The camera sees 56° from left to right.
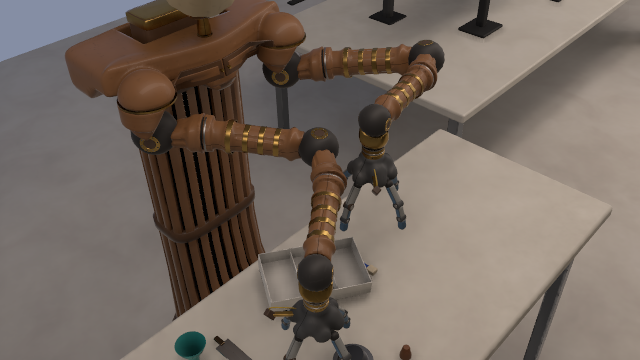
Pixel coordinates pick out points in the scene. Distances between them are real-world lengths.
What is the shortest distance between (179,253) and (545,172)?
2497 mm

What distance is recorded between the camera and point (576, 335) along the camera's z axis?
2788mm

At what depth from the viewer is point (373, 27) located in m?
3.638

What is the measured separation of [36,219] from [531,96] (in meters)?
3.440

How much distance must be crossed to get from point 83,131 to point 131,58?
9.314ft

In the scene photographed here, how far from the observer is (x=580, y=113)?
4251 mm

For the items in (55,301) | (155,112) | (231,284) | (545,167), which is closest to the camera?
(155,112)

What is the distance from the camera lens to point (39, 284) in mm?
3085

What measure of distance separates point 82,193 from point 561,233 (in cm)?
279.4

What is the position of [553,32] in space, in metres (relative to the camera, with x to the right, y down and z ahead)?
(1.374, -0.868, 3.546)

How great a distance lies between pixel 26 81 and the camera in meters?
4.736

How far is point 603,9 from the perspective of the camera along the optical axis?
3.789 metres

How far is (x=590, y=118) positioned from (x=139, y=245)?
10.211 ft

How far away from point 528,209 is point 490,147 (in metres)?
1.965

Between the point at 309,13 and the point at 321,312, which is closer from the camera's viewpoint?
the point at 321,312

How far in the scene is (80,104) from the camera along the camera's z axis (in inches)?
175.32

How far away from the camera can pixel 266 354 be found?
1618 mm

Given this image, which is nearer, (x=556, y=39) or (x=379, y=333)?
(x=379, y=333)

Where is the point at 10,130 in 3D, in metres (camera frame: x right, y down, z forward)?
(-2.156, -0.345, 4.198)

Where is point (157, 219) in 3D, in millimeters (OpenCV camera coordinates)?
(-576, 140, 2137)

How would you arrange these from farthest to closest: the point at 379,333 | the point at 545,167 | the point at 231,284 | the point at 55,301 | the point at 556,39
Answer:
the point at 545,167, the point at 556,39, the point at 55,301, the point at 231,284, the point at 379,333

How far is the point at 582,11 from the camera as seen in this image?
3771mm

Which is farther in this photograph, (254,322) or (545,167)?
(545,167)
